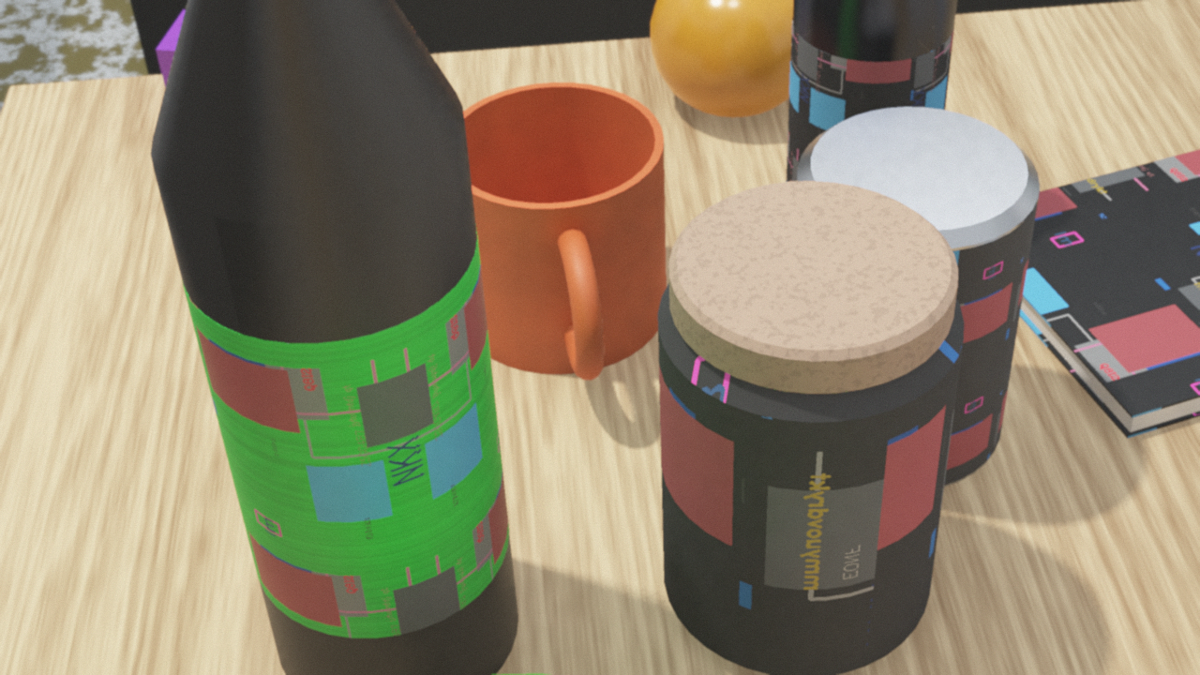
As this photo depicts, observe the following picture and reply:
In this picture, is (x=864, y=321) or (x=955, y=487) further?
(x=955, y=487)

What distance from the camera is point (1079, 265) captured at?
0.639 m

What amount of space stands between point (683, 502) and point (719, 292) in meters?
0.071

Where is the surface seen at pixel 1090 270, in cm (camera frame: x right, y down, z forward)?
(18.4, -2.5, 63.6)

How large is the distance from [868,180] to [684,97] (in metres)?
0.222

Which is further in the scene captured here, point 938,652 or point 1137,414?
point 1137,414

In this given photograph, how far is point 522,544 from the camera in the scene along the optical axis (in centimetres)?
55.7

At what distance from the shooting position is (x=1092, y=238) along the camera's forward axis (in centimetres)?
65.1

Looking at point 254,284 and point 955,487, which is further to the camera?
point 955,487

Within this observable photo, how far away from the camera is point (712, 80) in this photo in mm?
707

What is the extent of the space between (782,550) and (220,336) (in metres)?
0.164

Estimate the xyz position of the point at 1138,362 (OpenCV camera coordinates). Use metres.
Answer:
(0.190, 0.009, 0.596)

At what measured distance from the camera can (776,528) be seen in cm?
46.3

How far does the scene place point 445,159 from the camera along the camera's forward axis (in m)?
0.399

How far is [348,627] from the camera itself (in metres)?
0.476

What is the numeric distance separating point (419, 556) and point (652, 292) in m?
0.187

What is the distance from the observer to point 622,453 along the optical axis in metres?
0.587
